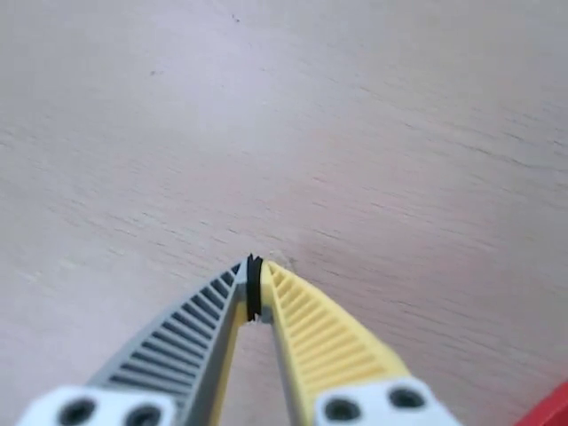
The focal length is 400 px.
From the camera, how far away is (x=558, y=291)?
0.14 m

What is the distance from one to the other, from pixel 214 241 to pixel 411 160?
0.08m

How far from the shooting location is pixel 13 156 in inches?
6.00

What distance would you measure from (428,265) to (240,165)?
0.08 meters

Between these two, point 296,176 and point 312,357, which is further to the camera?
point 296,176

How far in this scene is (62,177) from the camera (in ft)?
0.50

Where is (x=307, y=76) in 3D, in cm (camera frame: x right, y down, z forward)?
(1.2, -5.0, 15.3)

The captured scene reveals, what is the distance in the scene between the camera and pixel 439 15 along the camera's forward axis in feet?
0.50

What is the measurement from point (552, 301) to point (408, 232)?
2.18 inches

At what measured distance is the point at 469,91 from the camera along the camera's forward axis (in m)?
0.15

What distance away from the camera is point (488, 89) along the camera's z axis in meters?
0.15

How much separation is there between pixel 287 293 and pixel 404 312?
0.195 feet

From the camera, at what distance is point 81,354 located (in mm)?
145

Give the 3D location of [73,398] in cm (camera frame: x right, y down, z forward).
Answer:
(-3.5, 3.4, 7.1)

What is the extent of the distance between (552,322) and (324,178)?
9.5cm

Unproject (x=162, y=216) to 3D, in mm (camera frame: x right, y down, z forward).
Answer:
(-41, 3, 149)

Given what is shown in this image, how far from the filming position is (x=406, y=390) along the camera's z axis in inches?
2.98

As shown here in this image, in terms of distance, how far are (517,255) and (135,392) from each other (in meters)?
0.13

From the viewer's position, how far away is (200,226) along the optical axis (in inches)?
5.82

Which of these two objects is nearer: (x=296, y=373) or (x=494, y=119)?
(x=296, y=373)
